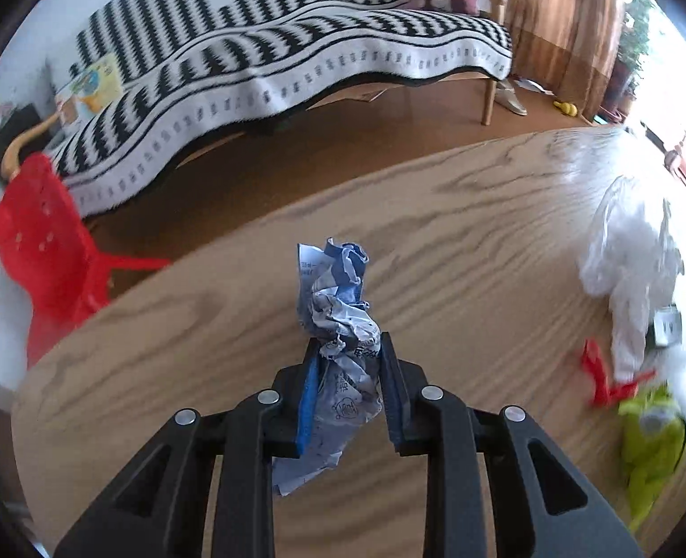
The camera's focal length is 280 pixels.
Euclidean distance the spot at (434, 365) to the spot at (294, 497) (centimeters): 9.3
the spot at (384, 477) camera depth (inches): 3.9
